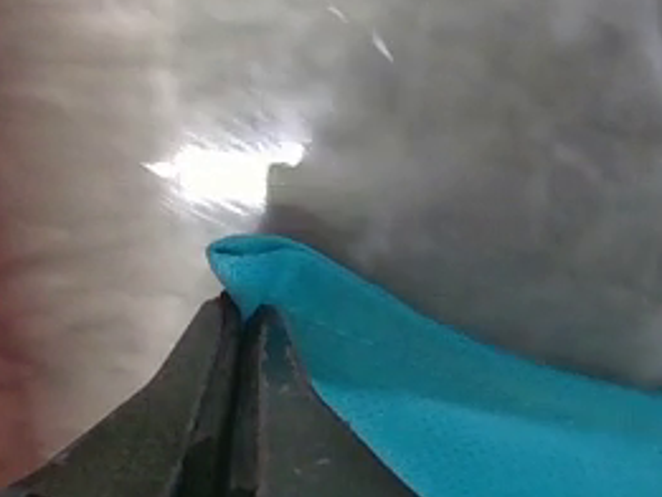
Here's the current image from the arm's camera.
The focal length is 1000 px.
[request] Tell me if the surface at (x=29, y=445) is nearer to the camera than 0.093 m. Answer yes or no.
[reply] No.
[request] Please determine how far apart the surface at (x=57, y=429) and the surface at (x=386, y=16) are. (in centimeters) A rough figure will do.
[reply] About 10 cm apart.
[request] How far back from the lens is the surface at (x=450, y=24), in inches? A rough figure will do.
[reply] Roughly 5 in.
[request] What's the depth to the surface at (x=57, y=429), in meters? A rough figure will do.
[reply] It's roughly 0.18 m from the lens.
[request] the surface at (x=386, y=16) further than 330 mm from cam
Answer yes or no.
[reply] No.
